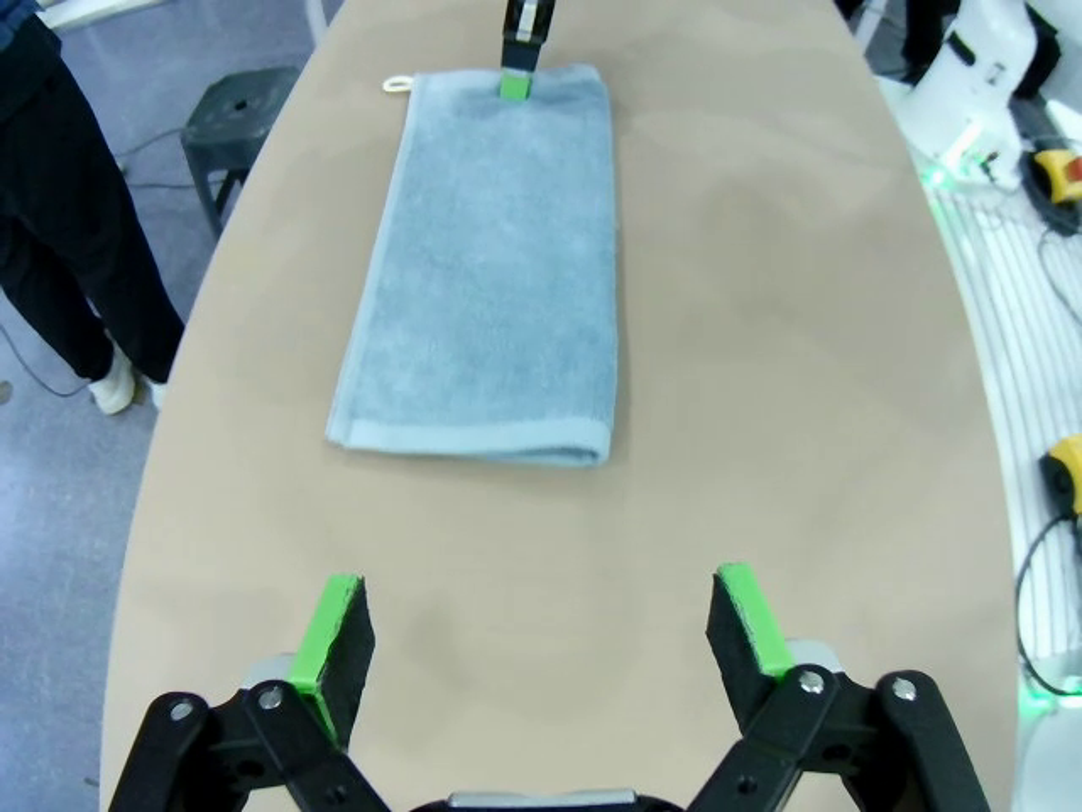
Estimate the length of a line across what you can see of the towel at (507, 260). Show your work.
Actual span ≈ 16.7 cm
Edge pixels: (374, 251), (615, 268)
Span in pixels = √((615 − 374)² + (268 − 251)²) = 242 px
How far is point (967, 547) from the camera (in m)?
0.339
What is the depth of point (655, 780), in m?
0.285
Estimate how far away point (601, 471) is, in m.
0.353
